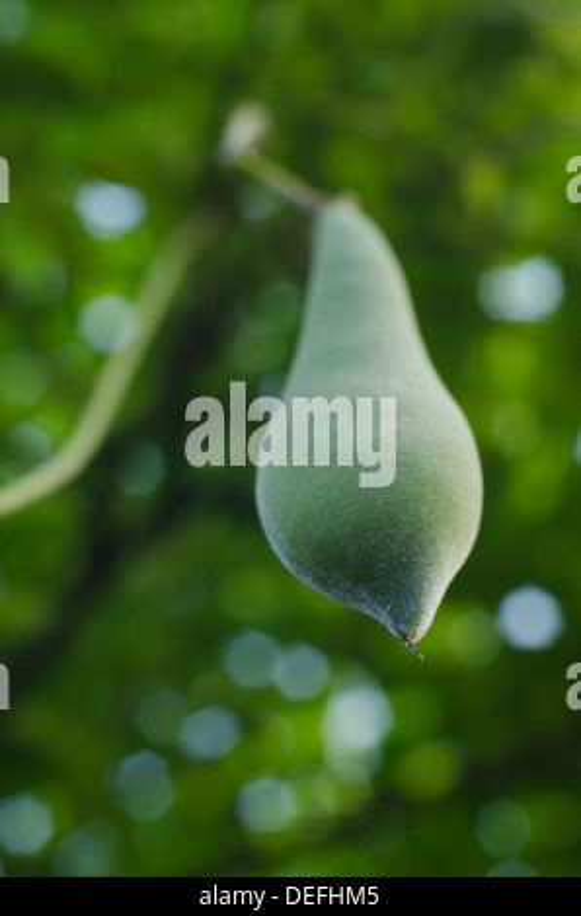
Input: Looking at the green seed pod, how wide is it? [centimeters]
Output: 2.8 cm
Input: Estimate the actual length of the green seed pod. [centimeters]
Output: 5.8 cm
